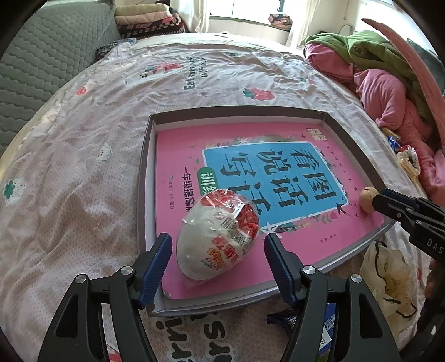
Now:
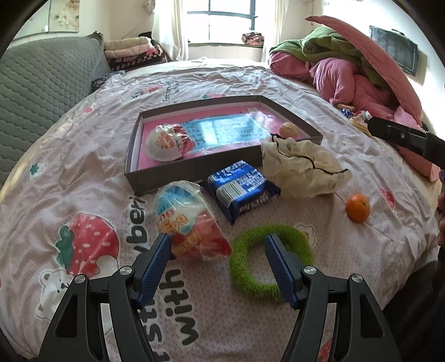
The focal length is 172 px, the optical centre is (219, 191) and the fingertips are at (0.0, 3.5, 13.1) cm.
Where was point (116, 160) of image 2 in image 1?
[116, 222]
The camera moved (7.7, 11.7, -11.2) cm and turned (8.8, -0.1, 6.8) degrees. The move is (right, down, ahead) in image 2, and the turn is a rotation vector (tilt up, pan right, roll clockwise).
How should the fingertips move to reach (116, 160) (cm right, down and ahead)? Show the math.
In image 1: (116, 222)
Lens distortion: too large to triangulate
Depth ≈ 25.5 cm
Right of the camera ≈ -17.7 cm
Down from the camera ≈ -5.2 cm
Offset = (right, down, depth) - fingertips = (-17.7, -5.2, 25.5) - (0.0, 3.5, 13.1) = (-17.7, -8.7, 12.4) cm
If I closed now, would that point be between the fingertips? no
